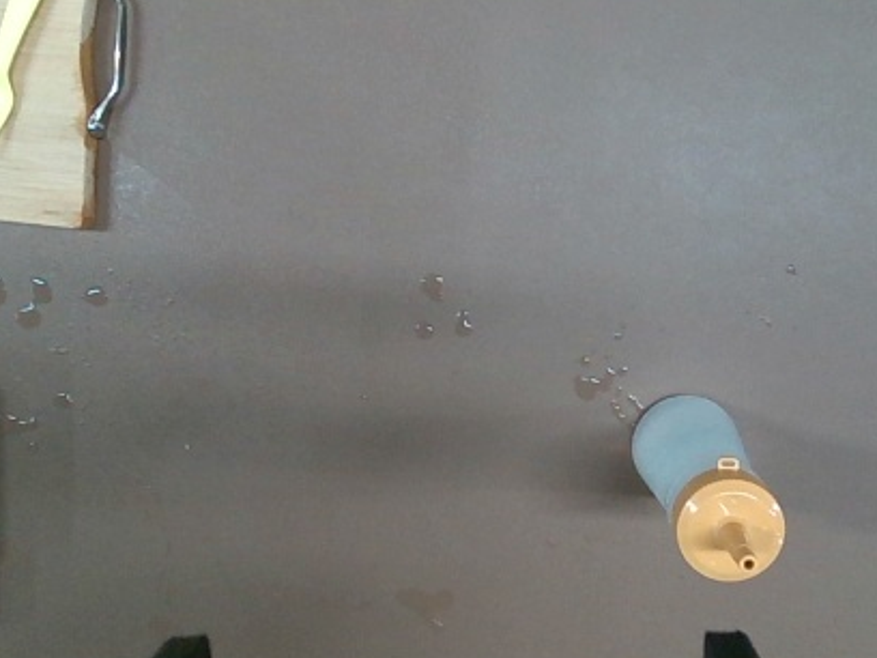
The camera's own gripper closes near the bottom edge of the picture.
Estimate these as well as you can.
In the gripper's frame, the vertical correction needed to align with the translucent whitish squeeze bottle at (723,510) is 0.050 m down.
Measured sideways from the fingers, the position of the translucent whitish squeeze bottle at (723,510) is 0.113 m right.
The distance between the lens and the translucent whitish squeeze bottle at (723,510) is 0.403 m.
